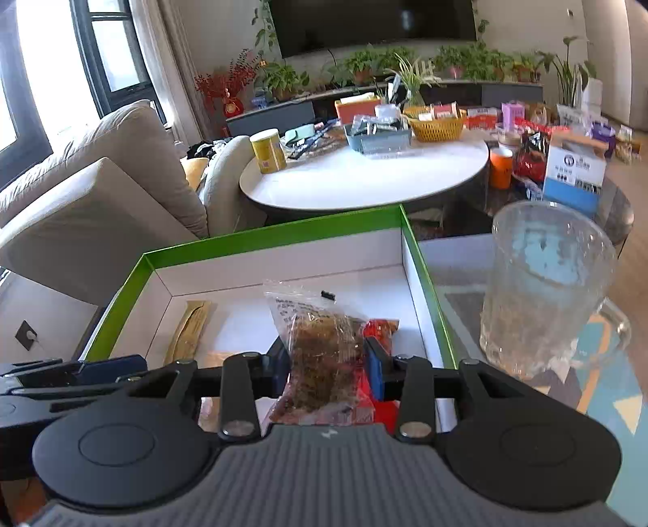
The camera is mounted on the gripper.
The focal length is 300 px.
Measured from the camera, the point at x=347, y=283 is 1.0 ft away.
Measured from the camera, the point at x=386, y=86 is 6.0 ft away.
Measured from the camera, the point at x=549, y=119 is 5.5 ft away.
